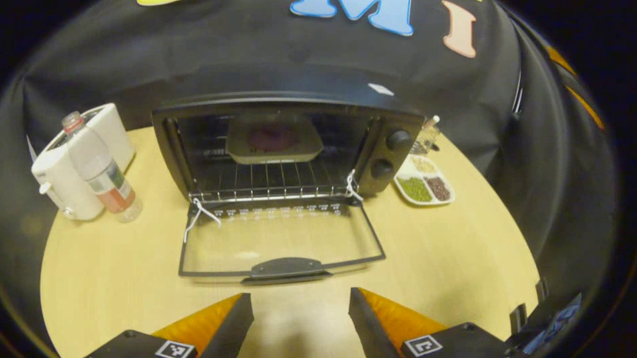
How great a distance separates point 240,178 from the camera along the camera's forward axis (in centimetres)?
31.7

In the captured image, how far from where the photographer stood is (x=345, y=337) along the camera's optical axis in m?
0.202

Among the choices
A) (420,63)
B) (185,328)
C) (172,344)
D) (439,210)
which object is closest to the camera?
(172,344)

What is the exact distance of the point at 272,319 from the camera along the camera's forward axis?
209 mm

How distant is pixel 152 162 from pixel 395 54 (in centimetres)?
66.5

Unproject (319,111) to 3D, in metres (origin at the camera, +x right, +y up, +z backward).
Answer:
(0.002, 0.081, -0.219)

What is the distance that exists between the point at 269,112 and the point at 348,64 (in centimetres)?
41.1

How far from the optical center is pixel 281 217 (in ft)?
1.075

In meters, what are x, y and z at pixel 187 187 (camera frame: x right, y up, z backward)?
(-0.192, -0.010, -0.274)

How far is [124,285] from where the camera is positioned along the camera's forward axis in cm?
18.1

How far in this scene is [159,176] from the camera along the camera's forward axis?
0.349m

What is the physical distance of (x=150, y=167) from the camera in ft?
1.188

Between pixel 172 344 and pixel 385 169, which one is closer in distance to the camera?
pixel 172 344

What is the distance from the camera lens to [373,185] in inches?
14.13

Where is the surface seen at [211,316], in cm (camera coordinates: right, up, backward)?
(-6.0, -9.0, -8.9)

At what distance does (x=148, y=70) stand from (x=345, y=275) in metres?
0.652

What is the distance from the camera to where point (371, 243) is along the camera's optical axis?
314 millimetres

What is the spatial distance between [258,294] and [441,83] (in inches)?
29.81

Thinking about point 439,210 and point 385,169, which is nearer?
point 385,169

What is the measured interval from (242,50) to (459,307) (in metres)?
0.735

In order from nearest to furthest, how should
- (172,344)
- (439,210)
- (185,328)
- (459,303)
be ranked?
(172,344) < (185,328) < (459,303) < (439,210)

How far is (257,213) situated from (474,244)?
0.437 metres

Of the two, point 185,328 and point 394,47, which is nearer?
point 185,328
